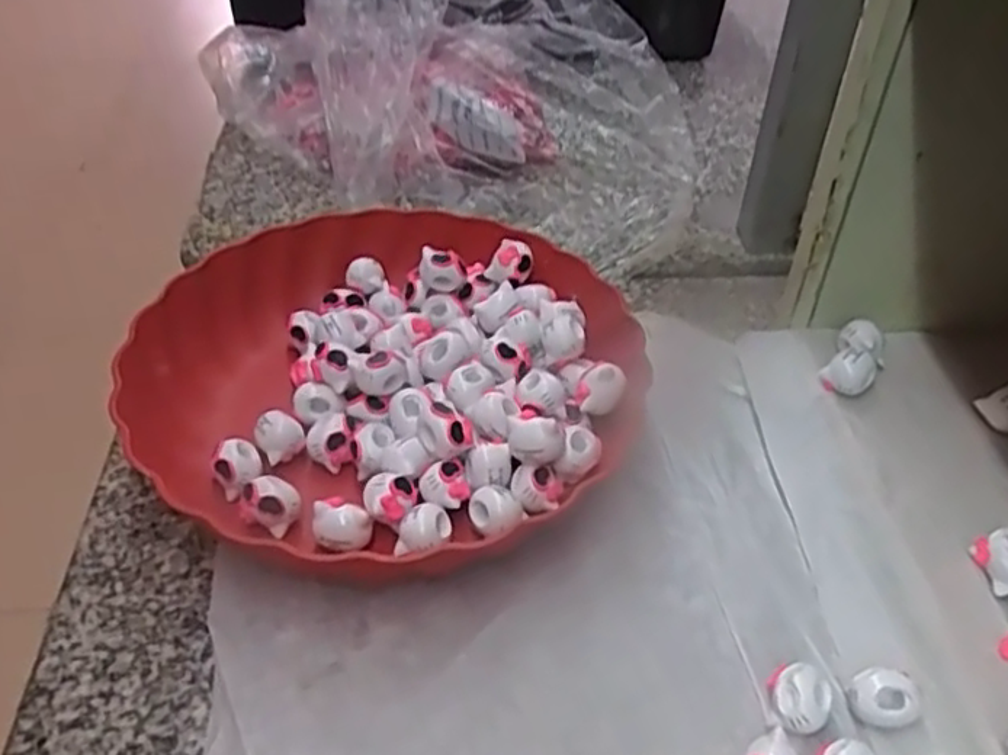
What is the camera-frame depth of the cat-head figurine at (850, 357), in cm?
44.7
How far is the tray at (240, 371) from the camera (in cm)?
44.4
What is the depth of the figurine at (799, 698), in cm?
33.2
